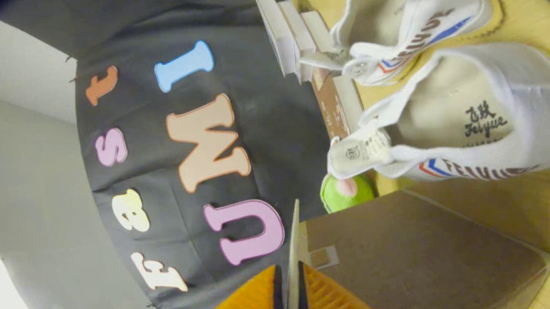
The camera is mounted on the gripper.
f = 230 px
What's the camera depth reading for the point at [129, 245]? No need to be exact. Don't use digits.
One thousand sixty-nine millimetres.
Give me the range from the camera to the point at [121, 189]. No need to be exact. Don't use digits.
One thousand forty millimetres.
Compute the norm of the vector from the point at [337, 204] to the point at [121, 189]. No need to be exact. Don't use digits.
One thousand one hundred ten millimetres.
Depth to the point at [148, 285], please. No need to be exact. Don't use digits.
One thousand eighty-eight millimetres.
